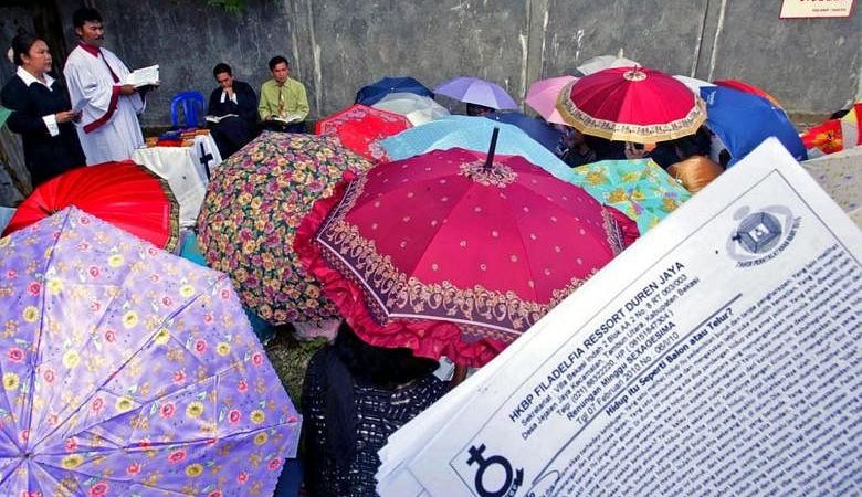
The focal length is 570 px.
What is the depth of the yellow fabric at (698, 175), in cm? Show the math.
Edge pixels: (685, 188), (716, 162)
True span ~ 28.3 cm
Span in pixels = sqrt((716 - 685)**2 + (188 - 162)**2) = 40 px
Depth = focal length * true span / span in pixels = 570 * 28.3 / 40 = 403.3 cm
